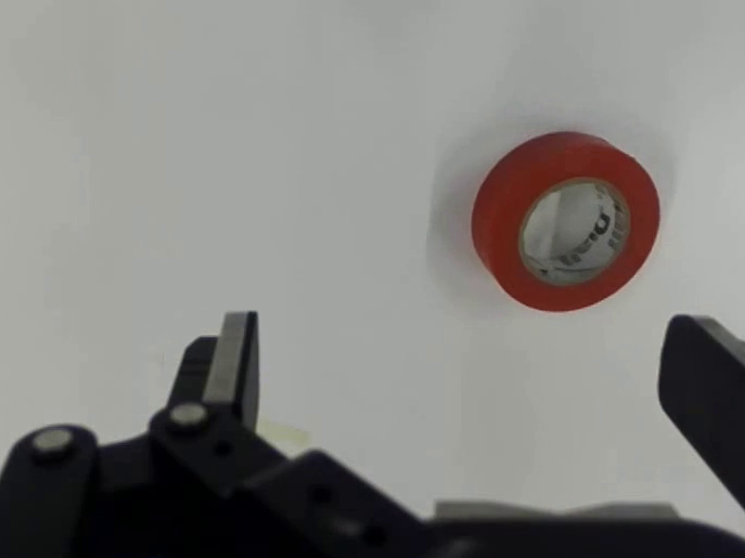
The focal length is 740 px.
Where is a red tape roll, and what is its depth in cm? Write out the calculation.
Position in the image: (565, 212)
Endpoints: (500, 285), (629, 156)
Apparent span = √((629 − 500)² + (285 − 156)²) = 182 px
True span ≈ 6.4 cm
Depth = focal length × true span ÷ apparent span = 740 × 6.4 ÷ 182 = 26.0 cm
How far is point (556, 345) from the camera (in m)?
0.31
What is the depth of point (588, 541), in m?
0.08
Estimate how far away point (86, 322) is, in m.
0.28
